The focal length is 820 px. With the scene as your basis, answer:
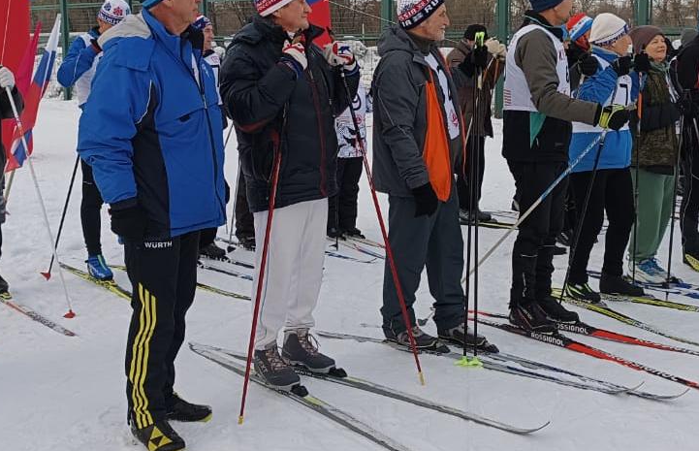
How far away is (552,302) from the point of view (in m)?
4.83

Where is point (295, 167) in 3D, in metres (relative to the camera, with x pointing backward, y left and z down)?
(-3.71, 0.24, -0.26)

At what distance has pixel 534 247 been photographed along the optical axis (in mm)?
4680

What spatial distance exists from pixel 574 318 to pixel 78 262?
385cm

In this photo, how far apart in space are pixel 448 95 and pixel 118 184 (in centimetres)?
194

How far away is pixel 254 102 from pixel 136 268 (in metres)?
0.84

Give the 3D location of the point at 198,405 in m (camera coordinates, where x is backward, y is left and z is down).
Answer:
(-3.59, 0.64, 0.76)

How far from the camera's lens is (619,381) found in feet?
12.9

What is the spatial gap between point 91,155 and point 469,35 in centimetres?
367

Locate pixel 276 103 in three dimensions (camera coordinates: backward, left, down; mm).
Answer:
(-3468, 308, -519)

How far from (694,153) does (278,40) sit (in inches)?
157

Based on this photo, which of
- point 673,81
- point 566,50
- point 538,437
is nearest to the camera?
point 538,437

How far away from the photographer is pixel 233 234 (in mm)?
7680

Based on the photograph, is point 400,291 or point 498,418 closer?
point 498,418

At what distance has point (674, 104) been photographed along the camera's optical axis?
5740mm

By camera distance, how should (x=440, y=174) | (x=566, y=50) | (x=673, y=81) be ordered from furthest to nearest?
1. (x=673, y=81)
2. (x=566, y=50)
3. (x=440, y=174)

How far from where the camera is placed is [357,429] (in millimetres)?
3401

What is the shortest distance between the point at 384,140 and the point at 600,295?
2.20m

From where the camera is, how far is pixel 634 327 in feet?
15.9

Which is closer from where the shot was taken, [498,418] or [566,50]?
[498,418]

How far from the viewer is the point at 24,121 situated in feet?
21.4

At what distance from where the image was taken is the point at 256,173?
3.76 metres

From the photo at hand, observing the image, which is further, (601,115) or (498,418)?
(601,115)
